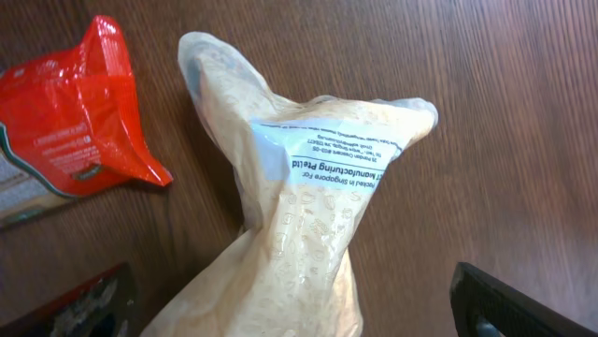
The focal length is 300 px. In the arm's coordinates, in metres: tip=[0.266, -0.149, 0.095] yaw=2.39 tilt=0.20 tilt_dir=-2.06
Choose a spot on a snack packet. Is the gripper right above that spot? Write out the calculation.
Snack packet: at (310, 151)
Where the gripper would land: (300, 234)
Offset right in the image ~ 0.004 m
Offset up in the image ~ 0.034 m
Image right, in the arm's axes = (cos(yaw), sin(yaw)) = (cos(2.39), sin(2.39)) = (-0.731, 0.683)
Image up, in the arm's axes = (-sin(yaw), cos(yaw)) = (-0.683, -0.731)
Move = offset right * image right + offset up * image up = 0.004 * (-0.731, 0.683) + 0.034 * (-0.683, -0.731) = (-0.026, -0.022) m
New position = tip + move = (0.266, -0.149) + (-0.026, -0.022) = (0.240, -0.171) m
Distance to move = sqrt((-0.026)**2 + (-0.022)**2) = 0.034 m
Lined up (within 0.02 m)? 0.034 >= 0.02, so no
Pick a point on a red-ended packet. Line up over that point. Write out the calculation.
Red-ended packet: at (73, 153)
Where the gripper would land: (300, 234)
Offset right in the image ~ -0.125 m
Offset up in the image ~ 0.025 m
Image right, in the arm's axes = (cos(yaw), sin(yaw)) = (cos(2.39), sin(2.39)) = (-0.731, 0.683)
Image up, in the arm's axes = (-sin(yaw), cos(yaw)) = (-0.683, -0.731)
Move = offset right * image right + offset up * image up = -0.125 * (-0.731, 0.683) + 0.025 * (-0.683, -0.731) = (0.074, -0.104) m
New position = tip + move = (0.266, -0.149) + (0.074, -0.104) = (0.340, -0.253) m
Distance to move = sqrt(0.074**2 + (-0.104)**2) = 0.128 m
Lined up already (within 0.02 m)? 0.128 >= 0.02, so no
